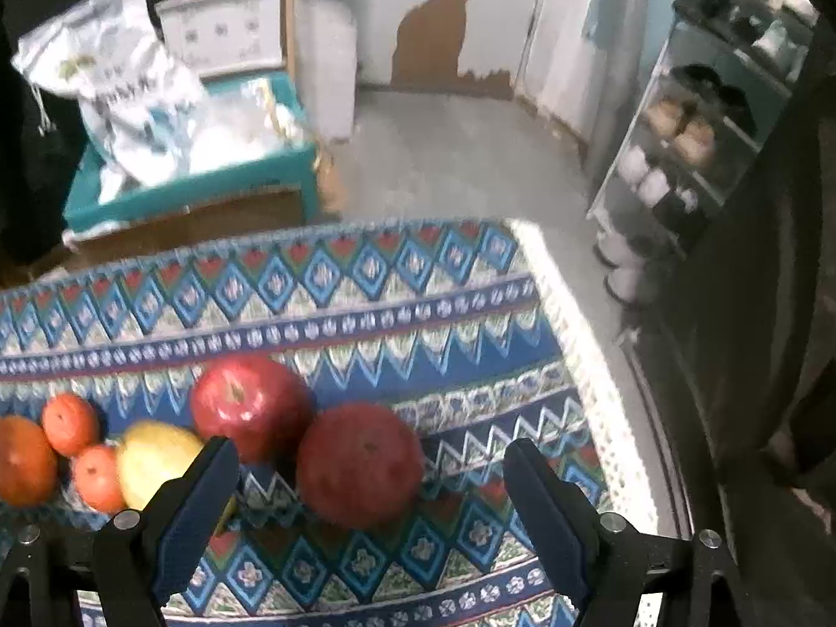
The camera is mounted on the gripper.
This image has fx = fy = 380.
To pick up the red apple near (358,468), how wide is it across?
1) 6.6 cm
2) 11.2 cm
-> 1
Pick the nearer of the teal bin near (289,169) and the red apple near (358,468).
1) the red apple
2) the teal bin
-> 1
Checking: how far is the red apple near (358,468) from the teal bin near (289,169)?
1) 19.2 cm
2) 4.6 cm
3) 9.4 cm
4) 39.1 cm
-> 4
